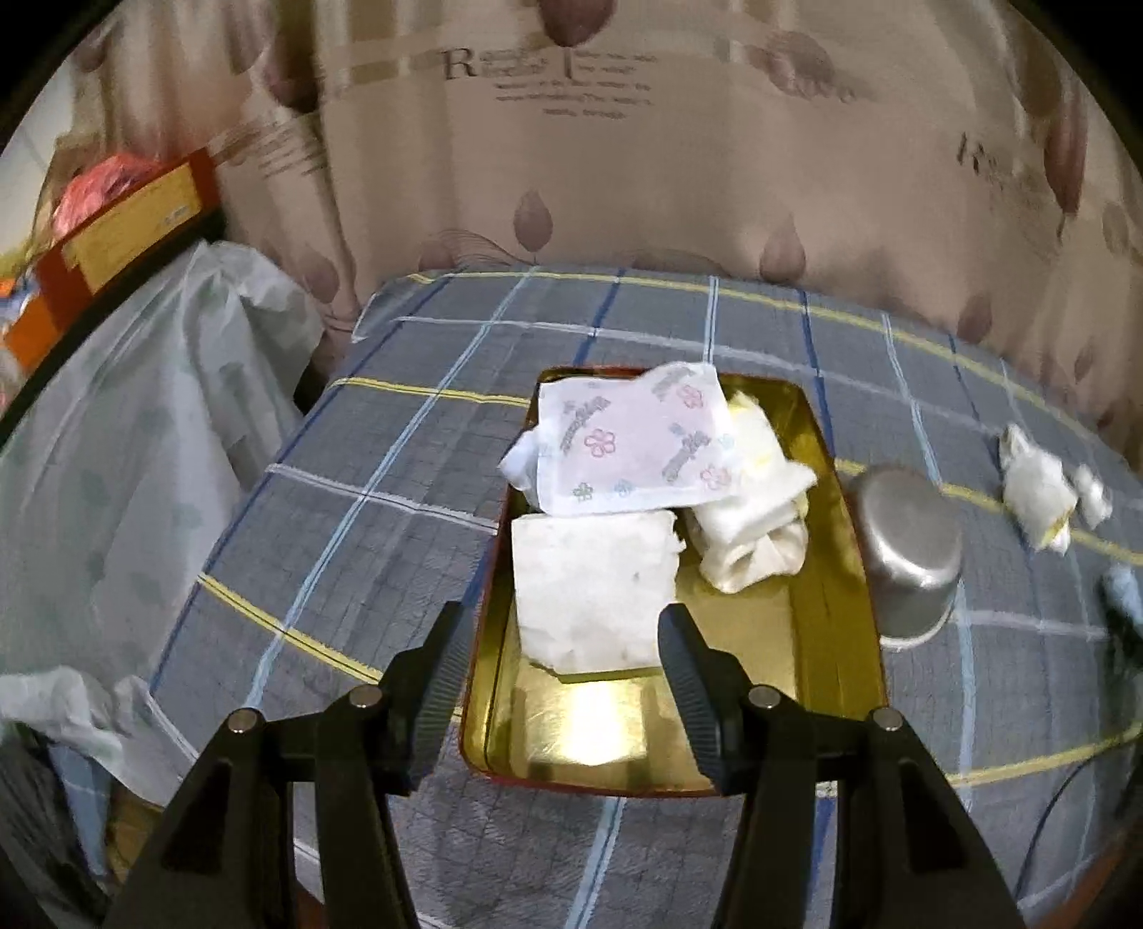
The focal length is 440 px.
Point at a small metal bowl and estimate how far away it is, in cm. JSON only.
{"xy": [906, 524], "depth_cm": 19.3}
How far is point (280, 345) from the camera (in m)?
0.66
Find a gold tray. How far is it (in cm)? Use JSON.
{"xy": [601, 733], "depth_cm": 18.2}
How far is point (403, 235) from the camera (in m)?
0.45
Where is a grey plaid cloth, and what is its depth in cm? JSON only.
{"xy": [371, 524], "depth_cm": 26.6}
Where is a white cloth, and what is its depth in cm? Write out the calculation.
Pixel: (593, 579)
Edge pixels: (515, 595), (675, 590)
Size in pixels = √((675 − 515)² + (595 − 590)²) = 160 px
Real size ≈ 7.0 cm
Depth = focal length × real size ÷ size in pixels = 440 × 7.0 ÷ 160 = 19.2 cm
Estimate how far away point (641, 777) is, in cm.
16.7
